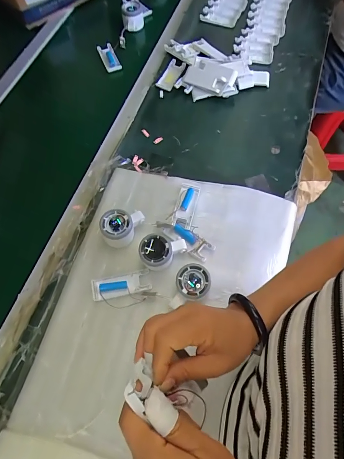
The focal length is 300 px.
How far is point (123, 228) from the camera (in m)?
0.531
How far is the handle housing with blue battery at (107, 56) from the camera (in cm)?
81.5
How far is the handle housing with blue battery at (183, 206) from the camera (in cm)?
59.6
